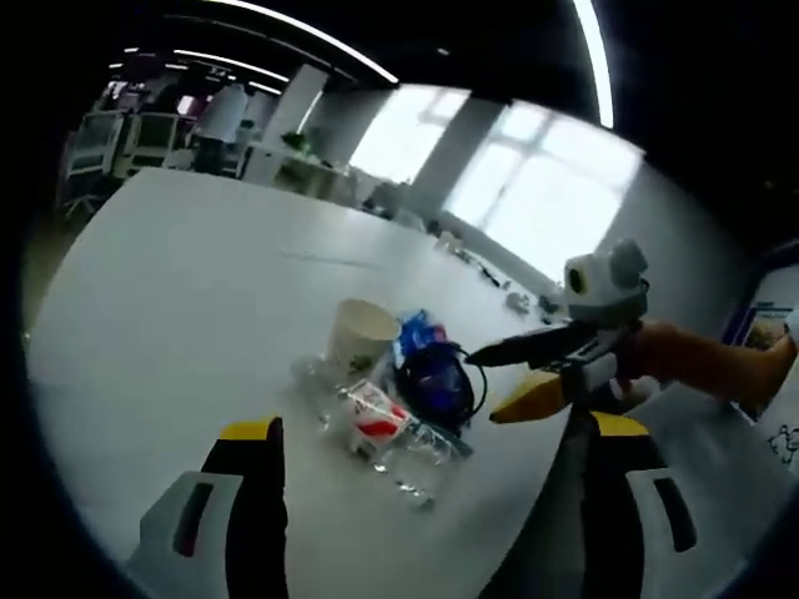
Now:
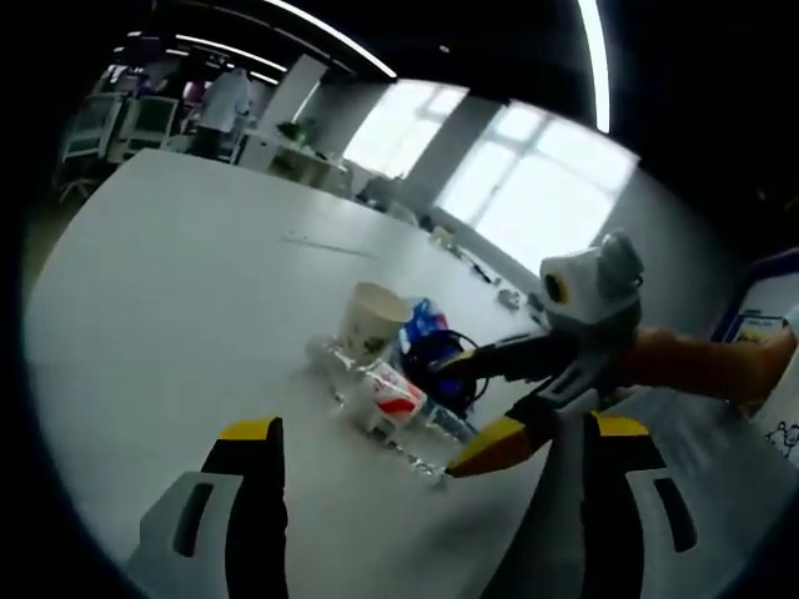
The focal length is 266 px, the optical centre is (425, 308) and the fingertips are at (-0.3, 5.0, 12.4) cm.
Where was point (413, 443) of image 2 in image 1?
[399, 463]
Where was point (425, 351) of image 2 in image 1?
[417, 366]
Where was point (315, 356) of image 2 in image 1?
[300, 376]
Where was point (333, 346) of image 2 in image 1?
[318, 367]
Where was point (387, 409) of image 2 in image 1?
[368, 432]
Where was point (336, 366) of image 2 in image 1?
[319, 387]
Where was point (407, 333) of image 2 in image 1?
[402, 347]
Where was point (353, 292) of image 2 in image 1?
[340, 311]
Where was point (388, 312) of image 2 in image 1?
[375, 331]
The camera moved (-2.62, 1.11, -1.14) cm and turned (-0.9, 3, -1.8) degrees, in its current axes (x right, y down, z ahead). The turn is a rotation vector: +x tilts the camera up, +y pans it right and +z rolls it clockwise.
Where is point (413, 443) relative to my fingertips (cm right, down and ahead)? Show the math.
Same point in image 1: (399, 463)
Lens distortion: too large to triangulate
Depth ≈ 20.3 cm
Right of the camera ≈ -1.0 cm
Down from the camera ≈ 11.4 cm
From the fingertips = (right, down, depth) − fingertips = (-1.0, 11.4, 20.3) − (-0.3, 5.0, 12.4) = (-0.7, 6.4, 7.9) cm
Between the fingers? no
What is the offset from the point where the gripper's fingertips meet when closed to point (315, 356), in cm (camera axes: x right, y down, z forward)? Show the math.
Same point in image 1: (300, 376)
Lens distortion: too large to triangulate
Depth ≈ 22.3 cm
Right of the camera ≈ -10.0 cm
Down from the camera ≈ 4.4 cm
From the fingertips = (right, down, depth) − fingertips = (-10.0, 4.4, 22.3) − (-0.3, 5.0, 12.4) = (-9.7, -0.6, 9.9) cm
Between the fingers? no
